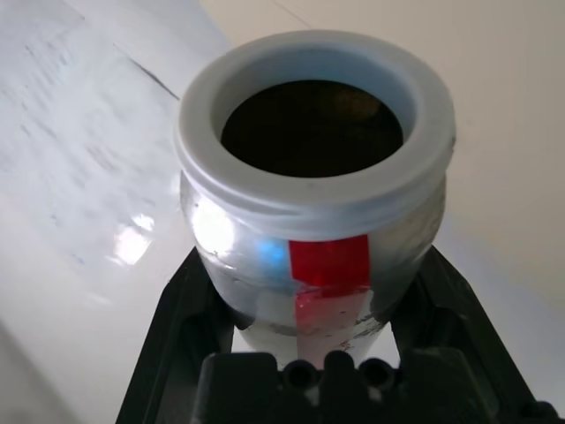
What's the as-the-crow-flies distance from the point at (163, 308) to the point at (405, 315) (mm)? 60 millimetres.
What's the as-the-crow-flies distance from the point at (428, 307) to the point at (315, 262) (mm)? 39 millimetres.
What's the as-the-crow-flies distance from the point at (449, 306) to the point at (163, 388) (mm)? 63 millimetres.
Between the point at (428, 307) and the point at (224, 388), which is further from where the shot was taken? The point at (428, 307).
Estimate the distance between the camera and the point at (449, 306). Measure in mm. 79 millimetres.
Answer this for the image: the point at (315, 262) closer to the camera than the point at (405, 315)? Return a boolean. True
